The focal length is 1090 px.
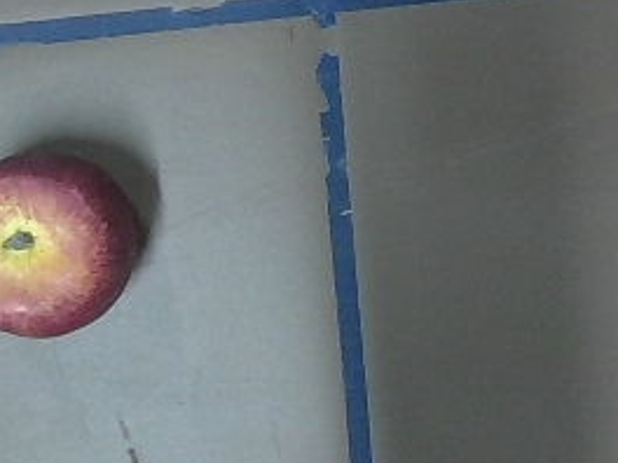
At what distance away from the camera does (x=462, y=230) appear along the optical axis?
47.5 cm

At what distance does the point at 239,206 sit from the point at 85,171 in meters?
0.073

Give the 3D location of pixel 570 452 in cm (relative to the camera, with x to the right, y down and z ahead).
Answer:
(11.5, 9.8, 49.2)

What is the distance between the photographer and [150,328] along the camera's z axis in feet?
1.584

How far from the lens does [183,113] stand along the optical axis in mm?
467

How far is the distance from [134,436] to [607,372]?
212mm

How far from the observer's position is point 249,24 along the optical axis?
0.461m

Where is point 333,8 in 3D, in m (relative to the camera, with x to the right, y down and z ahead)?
(0.010, -0.095, 0.460)

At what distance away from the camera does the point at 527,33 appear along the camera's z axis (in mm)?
462

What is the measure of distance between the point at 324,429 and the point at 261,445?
0.029 m

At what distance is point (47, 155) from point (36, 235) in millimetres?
38

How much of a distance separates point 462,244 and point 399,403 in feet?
0.251

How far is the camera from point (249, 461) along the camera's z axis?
1.615 ft

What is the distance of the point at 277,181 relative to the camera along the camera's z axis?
18.58 inches

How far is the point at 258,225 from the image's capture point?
475 mm

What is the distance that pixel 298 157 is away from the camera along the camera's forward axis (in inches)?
18.52

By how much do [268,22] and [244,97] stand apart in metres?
0.033

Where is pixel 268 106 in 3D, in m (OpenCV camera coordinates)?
(-0.018, -0.054, 0.467)
